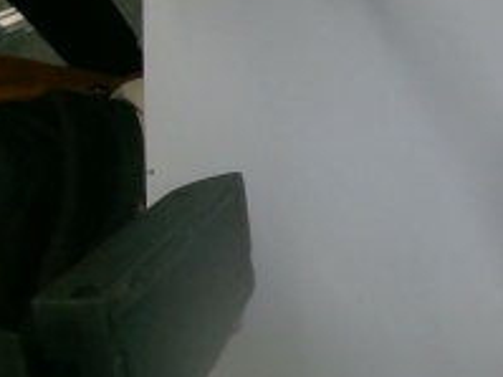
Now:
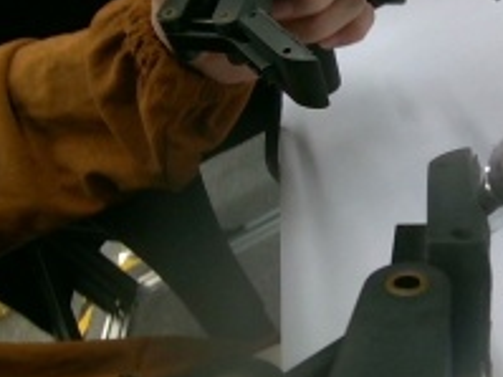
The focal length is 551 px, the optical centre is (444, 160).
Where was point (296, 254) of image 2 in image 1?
out of view
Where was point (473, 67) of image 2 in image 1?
out of view
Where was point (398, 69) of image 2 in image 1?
out of view
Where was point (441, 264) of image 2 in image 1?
on the gripper
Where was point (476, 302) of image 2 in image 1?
on the gripper
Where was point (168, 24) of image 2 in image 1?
moved
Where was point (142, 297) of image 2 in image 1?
out of view
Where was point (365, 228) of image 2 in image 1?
out of view
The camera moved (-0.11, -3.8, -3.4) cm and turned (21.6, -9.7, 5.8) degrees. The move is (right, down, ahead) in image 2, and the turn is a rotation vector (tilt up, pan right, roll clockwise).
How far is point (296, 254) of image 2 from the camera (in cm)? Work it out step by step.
Same point in image 1: out of view, so can't triangulate
Estimated depth: about 32.9 cm
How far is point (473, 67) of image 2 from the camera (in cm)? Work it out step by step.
Same point in image 1: out of view, so can't triangulate
Estimated depth: about 40.1 cm
